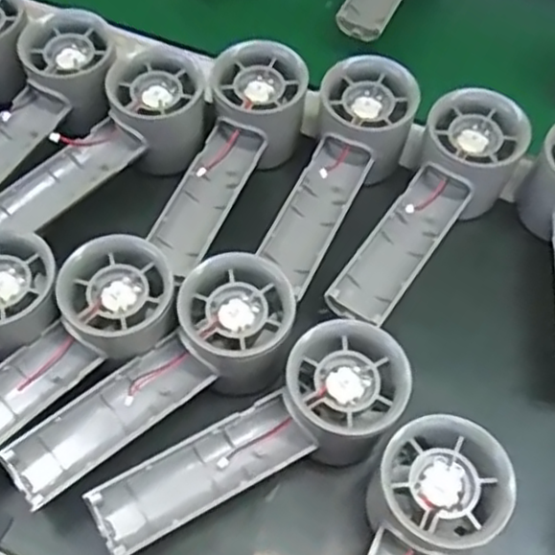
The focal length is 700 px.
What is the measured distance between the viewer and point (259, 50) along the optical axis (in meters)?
0.43

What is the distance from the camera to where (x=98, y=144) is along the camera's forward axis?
420 mm

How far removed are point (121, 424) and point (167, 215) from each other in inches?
4.83

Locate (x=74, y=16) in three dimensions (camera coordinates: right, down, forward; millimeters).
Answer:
(-125, -161, 433)

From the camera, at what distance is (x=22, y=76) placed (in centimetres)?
43.0

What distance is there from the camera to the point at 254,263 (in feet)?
1.16

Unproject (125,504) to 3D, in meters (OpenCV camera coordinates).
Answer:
(-0.071, 0.106, 0.322)

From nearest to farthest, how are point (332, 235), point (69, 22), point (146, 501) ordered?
point (146, 501)
point (332, 235)
point (69, 22)

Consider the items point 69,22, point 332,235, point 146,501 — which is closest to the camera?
point 146,501

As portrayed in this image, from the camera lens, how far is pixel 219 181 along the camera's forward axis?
1.377 feet

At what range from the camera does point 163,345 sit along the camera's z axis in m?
0.35

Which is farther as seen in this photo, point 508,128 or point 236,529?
point 508,128

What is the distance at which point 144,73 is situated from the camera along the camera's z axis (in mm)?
426

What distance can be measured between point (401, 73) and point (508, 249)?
0.415ft

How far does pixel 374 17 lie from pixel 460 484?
0.32 meters

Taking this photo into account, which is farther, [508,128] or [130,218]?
[130,218]

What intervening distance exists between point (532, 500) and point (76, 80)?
1.143 feet

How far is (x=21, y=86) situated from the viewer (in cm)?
42.9

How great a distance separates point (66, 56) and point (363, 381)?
269mm

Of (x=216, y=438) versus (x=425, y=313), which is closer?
(x=216, y=438)

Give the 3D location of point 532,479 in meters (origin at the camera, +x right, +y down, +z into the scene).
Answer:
(0.134, 0.106, 0.369)

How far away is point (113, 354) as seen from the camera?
1.146ft

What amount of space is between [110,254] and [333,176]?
0.14 m
